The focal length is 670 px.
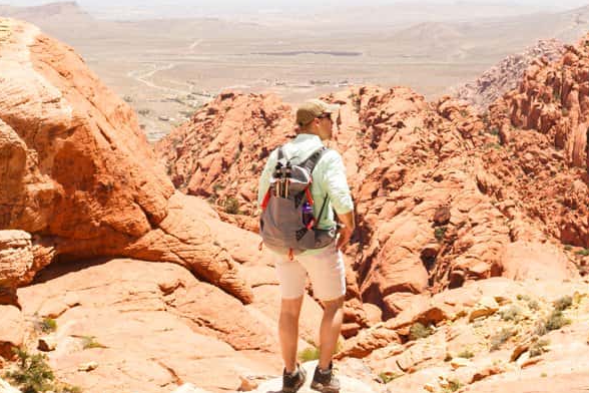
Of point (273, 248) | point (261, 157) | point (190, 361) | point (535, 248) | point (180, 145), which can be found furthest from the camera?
point (180, 145)

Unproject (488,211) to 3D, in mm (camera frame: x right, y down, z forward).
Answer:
(8364, 618, 29060)

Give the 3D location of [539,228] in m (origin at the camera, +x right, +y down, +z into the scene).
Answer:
(11.29, 1.45, 31.07)

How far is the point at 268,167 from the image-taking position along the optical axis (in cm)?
561

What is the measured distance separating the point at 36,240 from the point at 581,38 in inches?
1567

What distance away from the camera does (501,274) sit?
2597cm

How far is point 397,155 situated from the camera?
3432 cm

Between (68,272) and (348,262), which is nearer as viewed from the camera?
(68,272)

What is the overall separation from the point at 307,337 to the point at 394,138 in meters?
20.3

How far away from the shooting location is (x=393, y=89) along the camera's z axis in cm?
4193

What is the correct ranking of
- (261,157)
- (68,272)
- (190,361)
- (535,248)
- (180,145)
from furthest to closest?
1. (180,145)
2. (261,157)
3. (535,248)
4. (68,272)
5. (190,361)

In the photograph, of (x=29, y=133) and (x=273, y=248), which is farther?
(x=29, y=133)

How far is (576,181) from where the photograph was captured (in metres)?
34.1

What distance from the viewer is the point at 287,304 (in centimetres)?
594

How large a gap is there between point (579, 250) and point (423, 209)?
25.7ft

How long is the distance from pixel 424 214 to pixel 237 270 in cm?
1266

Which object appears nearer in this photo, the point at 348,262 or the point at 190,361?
the point at 190,361

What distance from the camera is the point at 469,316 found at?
63.1 feet

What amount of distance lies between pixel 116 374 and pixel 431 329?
971cm

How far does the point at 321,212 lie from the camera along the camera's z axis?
217 inches

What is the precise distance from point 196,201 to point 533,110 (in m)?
23.4

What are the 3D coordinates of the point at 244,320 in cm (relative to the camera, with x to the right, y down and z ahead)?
(-126, 313, 1731)

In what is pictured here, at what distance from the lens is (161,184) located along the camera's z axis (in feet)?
61.6
